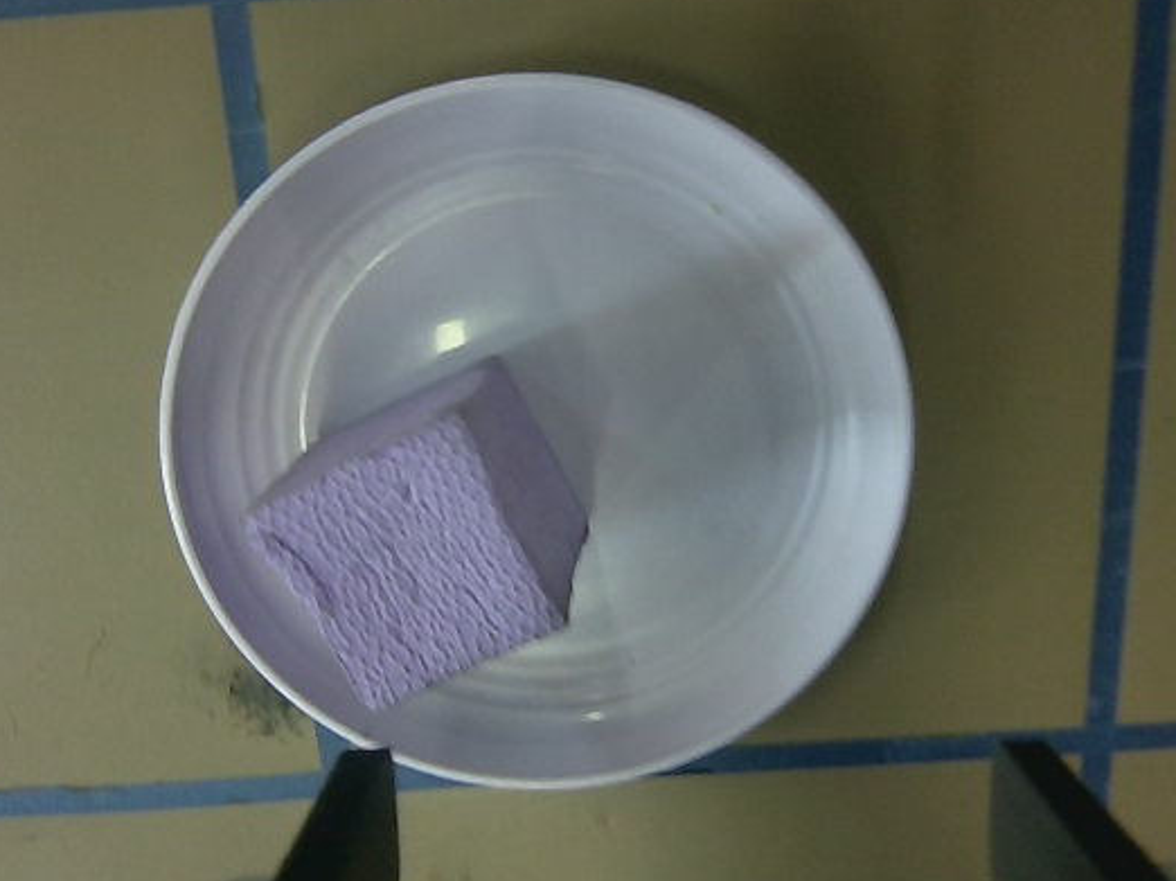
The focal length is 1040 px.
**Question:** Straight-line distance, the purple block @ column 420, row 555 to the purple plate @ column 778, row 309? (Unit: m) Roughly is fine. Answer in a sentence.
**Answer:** The vector from the purple block @ column 420, row 555 to the purple plate @ column 778, row 309 has a length of 0.12 meters.

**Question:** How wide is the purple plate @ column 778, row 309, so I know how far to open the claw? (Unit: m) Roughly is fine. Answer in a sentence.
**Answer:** The width across the purple plate @ column 778, row 309 works out to 0.20 meters.

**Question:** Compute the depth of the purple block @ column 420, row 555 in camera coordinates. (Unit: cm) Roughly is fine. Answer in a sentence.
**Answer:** The range from the camera to the purple block @ column 420, row 555 is 23 centimeters.

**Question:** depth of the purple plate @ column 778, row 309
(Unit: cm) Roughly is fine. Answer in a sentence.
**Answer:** Along the camera's viewing axis, the purple plate @ column 778, row 309 is 29 centimeters out.

